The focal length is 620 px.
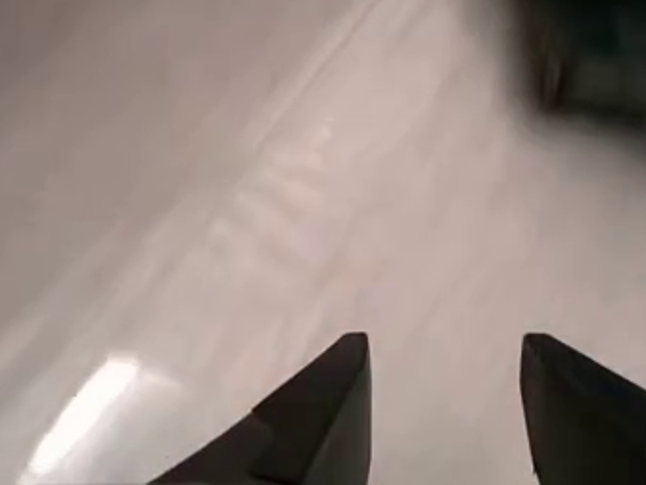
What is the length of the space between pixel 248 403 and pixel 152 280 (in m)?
0.042

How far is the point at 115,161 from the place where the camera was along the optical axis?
0.182 meters

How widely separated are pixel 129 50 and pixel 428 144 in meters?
0.098

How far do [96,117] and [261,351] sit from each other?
0.083 meters

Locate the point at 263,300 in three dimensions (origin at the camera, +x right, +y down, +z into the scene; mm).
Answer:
(-16, 16, 175)

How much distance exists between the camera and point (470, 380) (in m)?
0.178

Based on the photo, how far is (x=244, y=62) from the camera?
20.4 cm

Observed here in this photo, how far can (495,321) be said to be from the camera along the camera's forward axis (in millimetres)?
187

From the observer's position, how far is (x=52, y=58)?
0.191 metres

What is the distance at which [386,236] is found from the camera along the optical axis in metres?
0.190

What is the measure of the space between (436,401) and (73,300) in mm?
101

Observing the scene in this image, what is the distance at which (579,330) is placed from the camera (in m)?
0.191

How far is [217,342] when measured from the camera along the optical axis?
16.8 centimetres

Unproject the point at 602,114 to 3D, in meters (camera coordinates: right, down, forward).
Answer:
(0.105, -0.049, 0.225)

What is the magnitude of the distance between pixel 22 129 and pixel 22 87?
0.55 inches

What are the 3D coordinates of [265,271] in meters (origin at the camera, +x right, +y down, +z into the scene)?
(-0.016, 0.008, 0.178)

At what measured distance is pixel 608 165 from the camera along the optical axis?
0.718 ft

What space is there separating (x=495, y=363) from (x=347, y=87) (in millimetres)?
102
